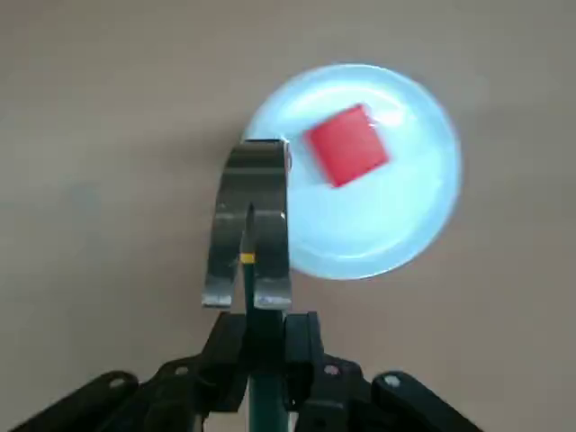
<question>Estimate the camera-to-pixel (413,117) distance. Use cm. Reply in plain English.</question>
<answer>Along the camera's viewing axis, pixel (413,117) is 30 centimetres out.</answer>
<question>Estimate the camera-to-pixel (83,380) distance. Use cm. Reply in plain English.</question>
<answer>Along the camera's viewing axis, pixel (83,380) is 39 centimetres out.</answer>
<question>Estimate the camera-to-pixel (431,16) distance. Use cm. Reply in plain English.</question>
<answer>Along the camera's viewing axis, pixel (431,16) is 28 centimetres out.</answer>
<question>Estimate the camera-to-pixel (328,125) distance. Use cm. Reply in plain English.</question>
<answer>Along the camera's viewing axis, pixel (328,125) is 28 centimetres out.</answer>
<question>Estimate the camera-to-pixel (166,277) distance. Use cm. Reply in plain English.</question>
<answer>Along the camera's viewing axis, pixel (166,277) is 35 centimetres out.</answer>
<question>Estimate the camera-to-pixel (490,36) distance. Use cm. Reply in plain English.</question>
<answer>Along the camera's viewing axis, pixel (490,36) is 28 centimetres out.</answer>
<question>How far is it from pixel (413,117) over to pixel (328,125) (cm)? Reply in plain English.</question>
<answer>A straight line from pixel (413,117) to pixel (328,125) would be 8 centimetres long.</answer>
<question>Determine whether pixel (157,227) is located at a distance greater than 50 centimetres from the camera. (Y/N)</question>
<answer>N</answer>
